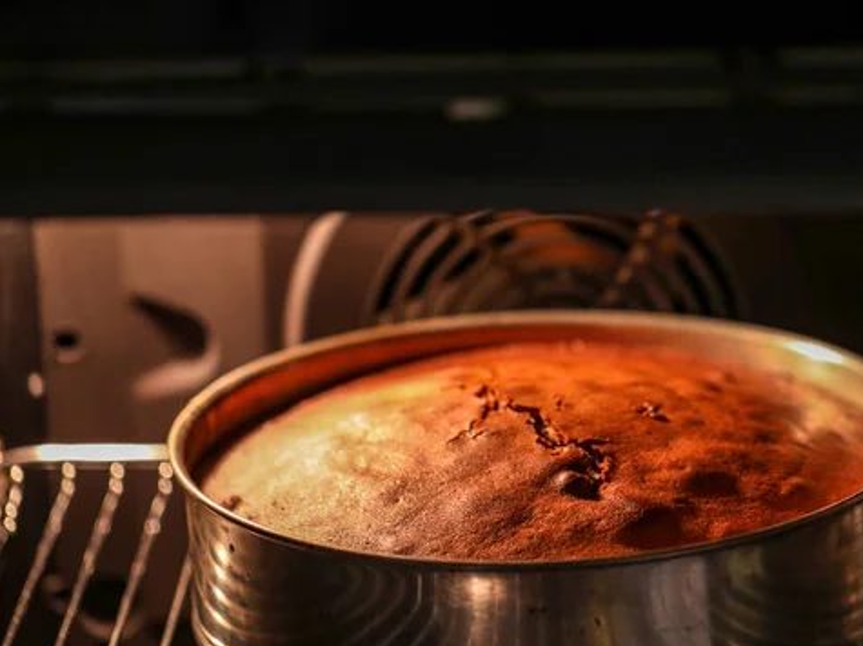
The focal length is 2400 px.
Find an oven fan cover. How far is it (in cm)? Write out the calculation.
Location: (549, 267)
Edge pixels: (382, 267), (724, 267)
Size in the image = 724 - 382 = 342 px
Actual size ~ 14.4 cm
Depth = focal length * actual size / size in the image = 2400 * 14.4 / 342 = 101.1 cm
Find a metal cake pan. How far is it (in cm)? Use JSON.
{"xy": [545, 612], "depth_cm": 77.7}
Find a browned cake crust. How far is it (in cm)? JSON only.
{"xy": [553, 456], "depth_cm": 85.4}
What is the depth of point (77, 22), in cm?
68.6
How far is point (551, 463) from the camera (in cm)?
84.9
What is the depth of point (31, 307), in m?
0.999
